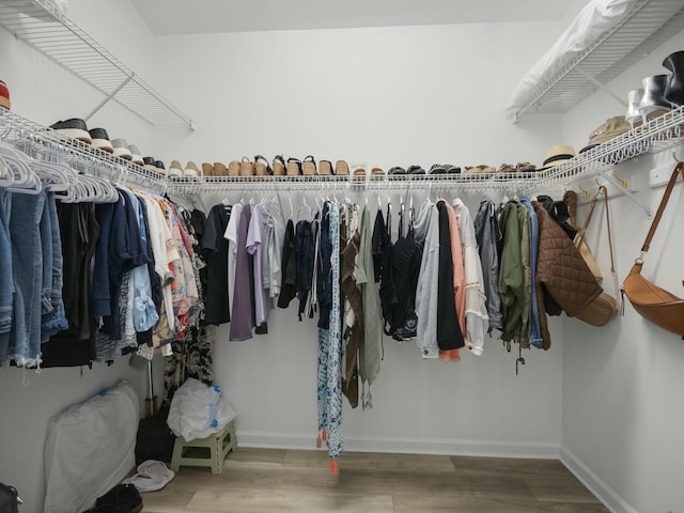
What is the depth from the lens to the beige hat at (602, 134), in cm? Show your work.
Opposite edges: (579, 151), (631, 126)
Real span parallel to the image plane ≈ 28.0 cm
Span in the image = sqrt((631 - 579)^2 + (151 - 126)^2) = 58 px
Focal length ≈ 330 px
Distance = focal length * real span / span in the image = 330 * 28.0 / 58 = 159.3 cm
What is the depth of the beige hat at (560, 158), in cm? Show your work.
Opposite edges: (541, 167), (575, 154)
Real span parallel to the image plane ≈ 21.8 cm
Span in the image = sqrt((575 - 541)^2 + (167 - 154)^2) = 36 px
Distance = focal length * real span / span in the image = 330 * 21.8 / 36 = 199.8 cm
